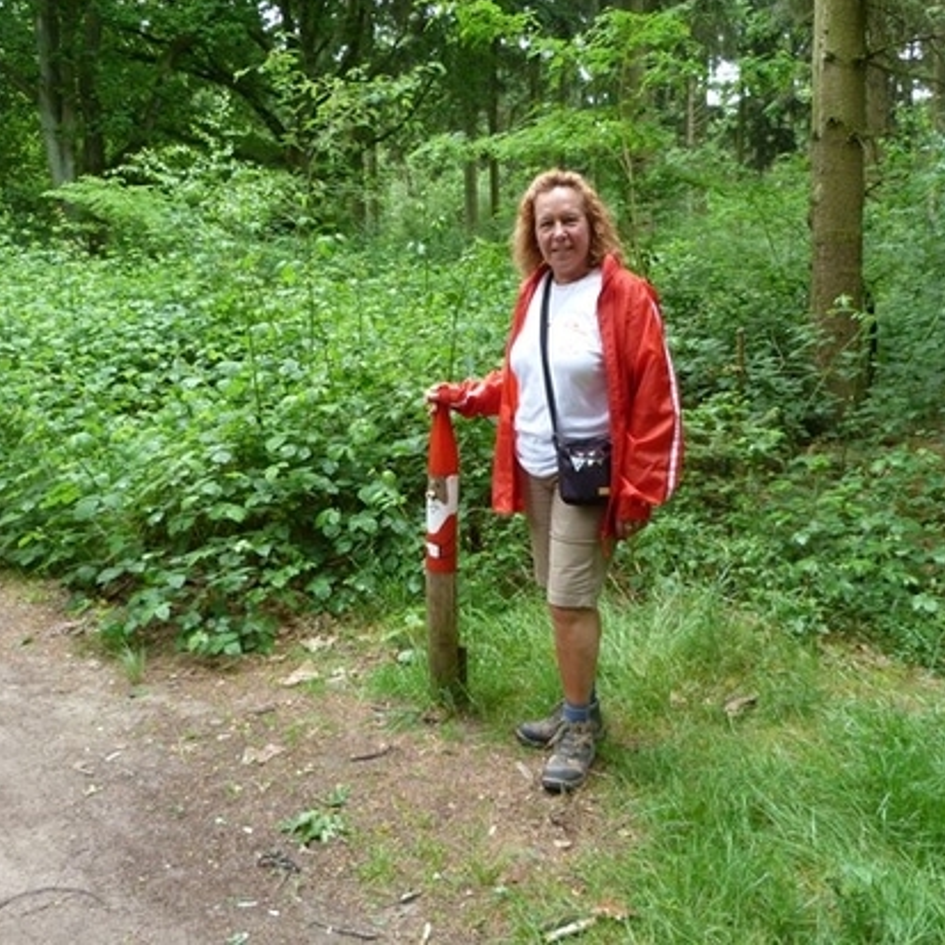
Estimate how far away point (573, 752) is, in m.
2.782
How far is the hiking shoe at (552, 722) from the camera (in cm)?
302.5
